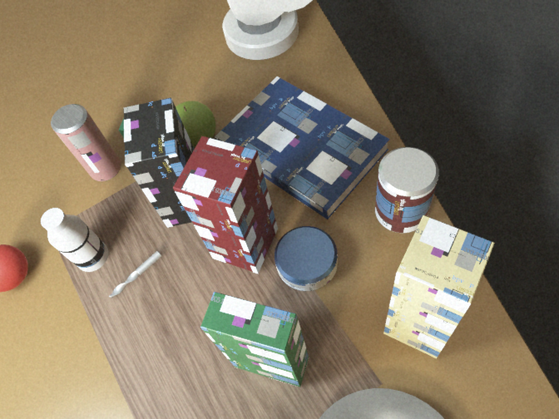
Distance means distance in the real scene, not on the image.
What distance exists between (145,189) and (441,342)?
16.20 inches

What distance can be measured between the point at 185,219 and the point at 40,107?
390 millimetres

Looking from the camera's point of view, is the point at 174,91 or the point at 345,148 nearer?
the point at 345,148

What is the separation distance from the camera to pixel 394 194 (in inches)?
25.31

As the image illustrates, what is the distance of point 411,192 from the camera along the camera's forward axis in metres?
0.633

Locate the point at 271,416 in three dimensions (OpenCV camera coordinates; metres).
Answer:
(-0.010, 0.253, 0.629)

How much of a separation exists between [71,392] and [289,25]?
673 mm

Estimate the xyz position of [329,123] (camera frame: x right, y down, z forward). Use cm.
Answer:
(7.8, -13.3, 80.2)

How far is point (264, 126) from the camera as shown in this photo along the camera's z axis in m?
0.813

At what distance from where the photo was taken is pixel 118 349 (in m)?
0.693

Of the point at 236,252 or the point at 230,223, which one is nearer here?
the point at 230,223

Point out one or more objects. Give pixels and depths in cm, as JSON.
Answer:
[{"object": "box", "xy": [435, 284], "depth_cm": 47.0}, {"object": "can", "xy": [306, 258], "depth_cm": 68.7}, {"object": "book", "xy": [306, 145], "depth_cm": 78.7}]

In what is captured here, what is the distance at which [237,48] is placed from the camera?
0.912 metres

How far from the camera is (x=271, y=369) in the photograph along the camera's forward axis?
1.942ft

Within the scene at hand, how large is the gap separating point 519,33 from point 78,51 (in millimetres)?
776

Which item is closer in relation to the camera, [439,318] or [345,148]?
[439,318]

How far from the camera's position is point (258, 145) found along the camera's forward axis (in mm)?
798

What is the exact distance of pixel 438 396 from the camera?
2.031ft
